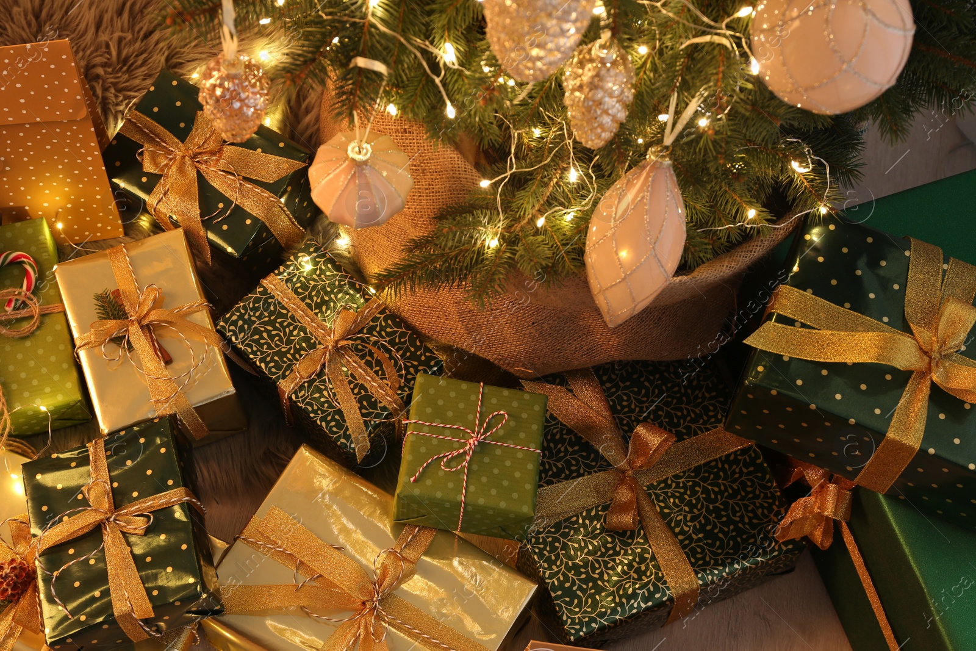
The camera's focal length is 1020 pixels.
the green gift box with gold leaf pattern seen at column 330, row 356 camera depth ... 85 centimetres
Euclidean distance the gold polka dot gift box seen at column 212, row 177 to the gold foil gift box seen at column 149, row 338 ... 15 centimetres
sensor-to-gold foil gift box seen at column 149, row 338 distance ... 85 centimetres
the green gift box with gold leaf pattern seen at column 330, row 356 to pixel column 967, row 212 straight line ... 54 centimetres
